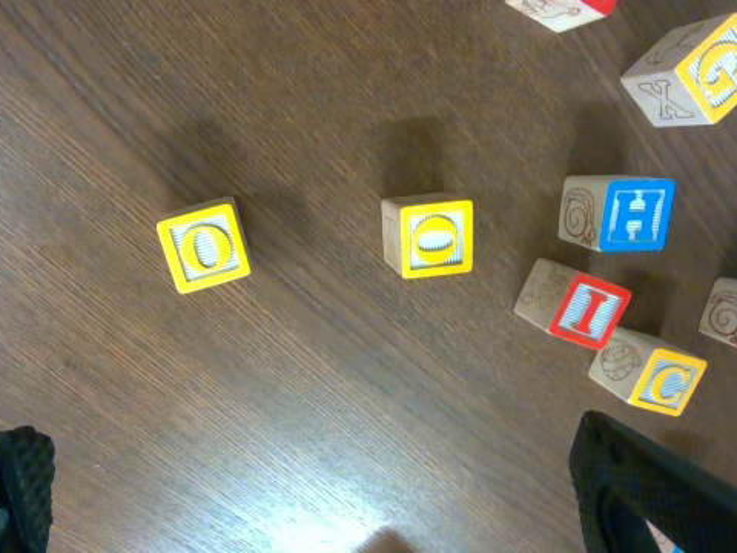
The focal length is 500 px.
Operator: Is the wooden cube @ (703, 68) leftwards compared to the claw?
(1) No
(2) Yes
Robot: (1) No
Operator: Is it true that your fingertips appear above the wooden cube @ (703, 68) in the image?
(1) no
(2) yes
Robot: (1) no
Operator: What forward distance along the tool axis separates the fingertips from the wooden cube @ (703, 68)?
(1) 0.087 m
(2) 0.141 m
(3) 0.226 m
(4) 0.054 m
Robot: (2) 0.141 m
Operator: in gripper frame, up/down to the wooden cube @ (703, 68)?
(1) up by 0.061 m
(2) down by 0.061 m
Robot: (1) up by 0.061 m
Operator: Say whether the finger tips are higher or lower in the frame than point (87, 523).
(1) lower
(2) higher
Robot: (2) higher
